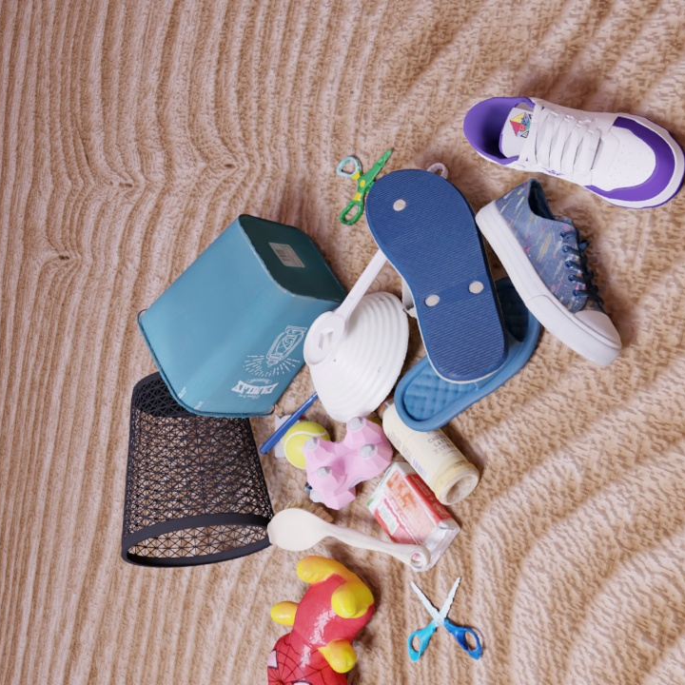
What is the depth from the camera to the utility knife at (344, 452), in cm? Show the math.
Opposite edges: (305, 456), (392, 456)
Actual size across the view ≈ 11.5 cm
Size in the image = 392 − 305 = 87 px
Focal length ≈ 870 px
Distance from the camera = focal length × actual size / size in the image = 870 × 11.5 / 87 = 115.0 cm
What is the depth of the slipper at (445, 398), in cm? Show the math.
Opposite edges: (526, 306), (407, 426)
Actual size across the view ≈ 19.0 cm
Size in the image = √((526 − 407)² + (426 − 306)²) = 169 px
Distance from the camera = focal length × actual size / size in the image = 870 × 19.0 / 169 = 97.8 cm
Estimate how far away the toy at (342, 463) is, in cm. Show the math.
Opposite edges: (307, 483), (391, 444)
Actual size across the view ≈ 11.6 cm
Size in the image = √((391 − 307)² + (483 − 444)²) = 93 px
Distance from the camera = focal length × actual size / size in the image = 870 × 11.6 / 93 = 108.5 cm
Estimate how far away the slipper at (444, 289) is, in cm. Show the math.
Opposite edges: (398, 170), (491, 375)
Actual size across the view ≈ 25.2 cm
Size in the image = √((491 − 398)² + (375 − 170)²) = 225 px
Distance from the camera = focal length × actual size / size in the image = 870 × 25.2 / 225 = 97.4 cm
